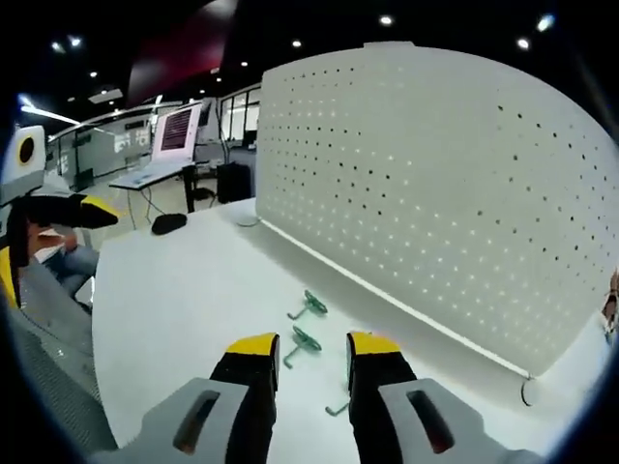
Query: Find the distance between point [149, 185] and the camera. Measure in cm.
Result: ~45 centimeters
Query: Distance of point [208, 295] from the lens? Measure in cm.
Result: ~27 centimeters
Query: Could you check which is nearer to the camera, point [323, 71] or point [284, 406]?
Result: Point [284, 406]
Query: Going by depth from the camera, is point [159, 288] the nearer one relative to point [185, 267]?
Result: Yes
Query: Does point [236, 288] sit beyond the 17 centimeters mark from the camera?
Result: Yes
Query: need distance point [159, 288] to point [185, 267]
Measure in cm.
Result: ~7 centimeters
